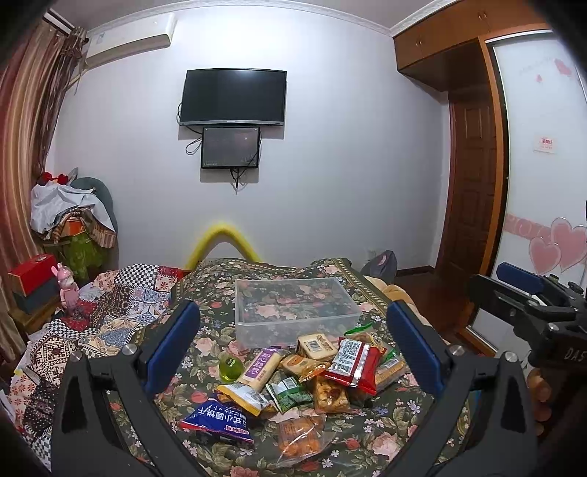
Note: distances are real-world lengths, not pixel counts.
straight-line distance the point at x=350, y=377 to the point at x=335, y=58: 2.02 metres.
straight-line distance the point at x=141, y=138 to the point at x=456, y=150: 2.78 metres.
straight-line distance the point at x=451, y=86 to the point at x=275, y=276: 2.43 metres.
